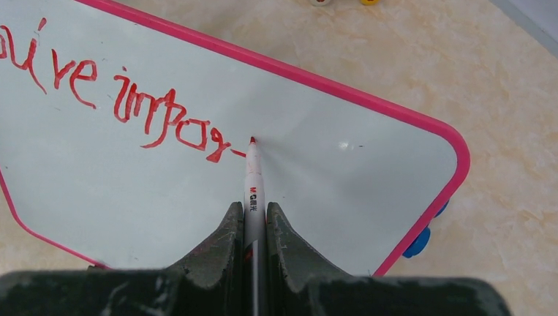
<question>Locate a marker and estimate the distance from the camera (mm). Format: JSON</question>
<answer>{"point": [254, 180], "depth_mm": 150}</answer>
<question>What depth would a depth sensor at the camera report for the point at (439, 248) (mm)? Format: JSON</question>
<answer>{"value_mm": 368}</answer>
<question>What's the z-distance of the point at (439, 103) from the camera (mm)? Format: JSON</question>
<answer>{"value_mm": 401}</answer>
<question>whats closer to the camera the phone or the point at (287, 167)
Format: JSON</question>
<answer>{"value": null}</answer>
